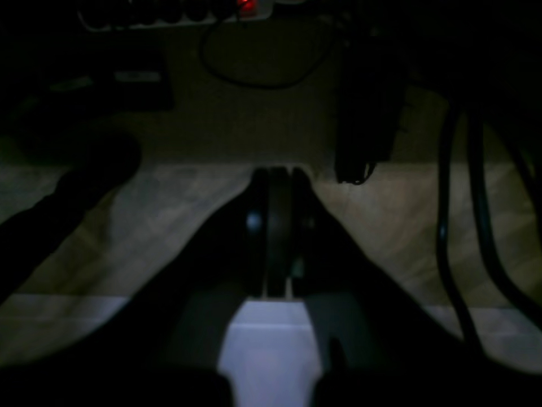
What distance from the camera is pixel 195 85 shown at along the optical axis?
1.945ft

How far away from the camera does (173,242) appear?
33.14 inches

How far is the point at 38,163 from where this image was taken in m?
0.714

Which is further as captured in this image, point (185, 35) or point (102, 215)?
point (102, 215)

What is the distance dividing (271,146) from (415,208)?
374mm

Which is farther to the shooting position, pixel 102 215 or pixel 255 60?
pixel 102 215

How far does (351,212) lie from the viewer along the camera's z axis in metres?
0.748

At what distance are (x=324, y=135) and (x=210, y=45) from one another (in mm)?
272

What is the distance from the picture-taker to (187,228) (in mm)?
811

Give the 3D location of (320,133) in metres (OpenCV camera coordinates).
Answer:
(0.101, -0.143, 0.630)

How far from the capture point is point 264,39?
0.539 meters

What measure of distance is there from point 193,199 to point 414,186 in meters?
0.520

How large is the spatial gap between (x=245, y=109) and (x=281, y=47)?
0.440 feet

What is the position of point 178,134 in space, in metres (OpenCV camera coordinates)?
(-0.198, -0.148, 0.660)

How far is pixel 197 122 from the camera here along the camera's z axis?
0.639 meters

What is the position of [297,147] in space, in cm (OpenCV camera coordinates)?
(5.6, -11.9, 65.3)

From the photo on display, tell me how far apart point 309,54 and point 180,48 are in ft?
0.760

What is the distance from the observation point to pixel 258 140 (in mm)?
652

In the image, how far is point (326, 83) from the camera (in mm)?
570

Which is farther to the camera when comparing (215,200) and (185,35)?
(215,200)

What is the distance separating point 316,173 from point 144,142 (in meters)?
0.389
